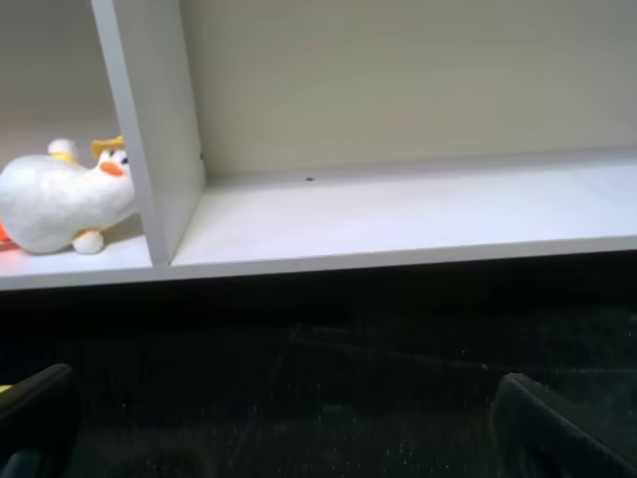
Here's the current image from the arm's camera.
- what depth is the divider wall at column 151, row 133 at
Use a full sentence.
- From where the picture was taken, the divider wall at column 151, row 133 is about 11 in away.
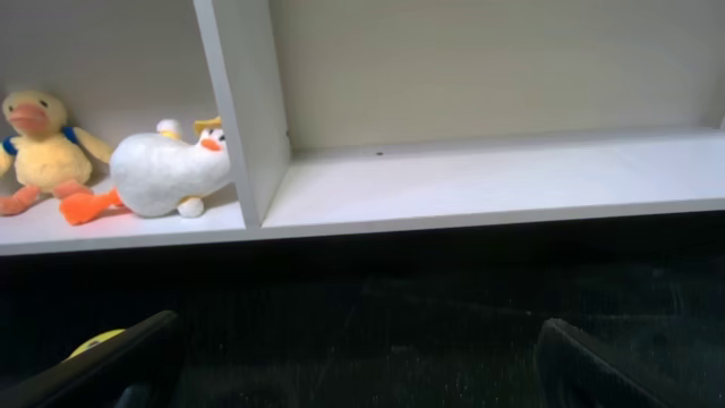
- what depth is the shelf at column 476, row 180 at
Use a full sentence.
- From where the picture was taken, the shelf at column 476, row 180 is about 15 in away.
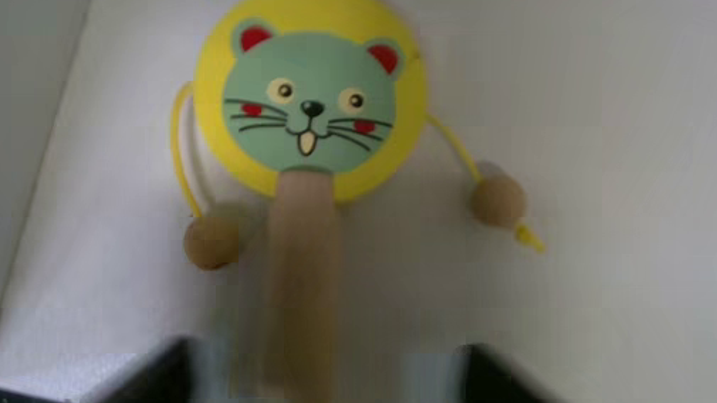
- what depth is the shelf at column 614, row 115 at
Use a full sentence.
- From where the picture was taken, the shelf at column 614, row 115 is about 5 in away.
